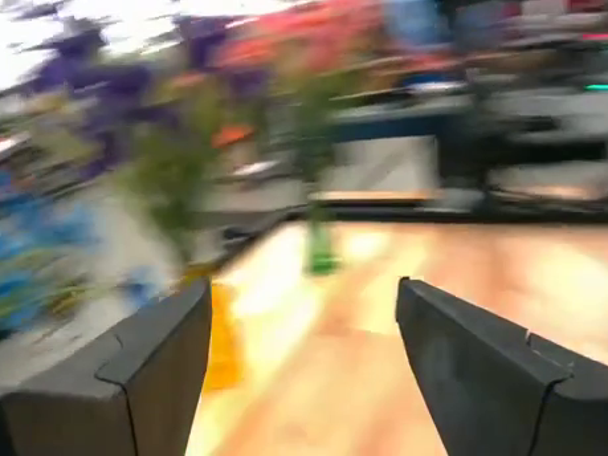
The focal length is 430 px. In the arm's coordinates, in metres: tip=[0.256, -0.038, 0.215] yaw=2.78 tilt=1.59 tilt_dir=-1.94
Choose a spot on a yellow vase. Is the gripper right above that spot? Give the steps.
Yellow vase: at (225, 369)
Spot straight below the gripper: below the picture
Offset right in the picture ~ -0.082 m
Offset up in the picture ~ 0.265 m
Picture right, in the arm's axes = (cos(yaw), sin(yaw)) = (cos(2.78), sin(2.78)) = (-0.935, 0.354)
Picture up, in the arm's axes = (-sin(yaw), cos(yaw)) = (-0.354, -0.935)
Move = offset right * picture right + offset up * picture up = -0.082 * (-0.935, 0.354) + 0.265 * (-0.354, -0.935) = (-0.017, -0.277) m
Target = tip + move = (0.256, -0.038) + (-0.017, -0.277) = (0.239, -0.315) m
Distance to move = sqrt((-0.017)**2 + (-0.277)**2) = 0.278 m
Lined up (within 0.02 m)? 0.278 >= 0.02, so no
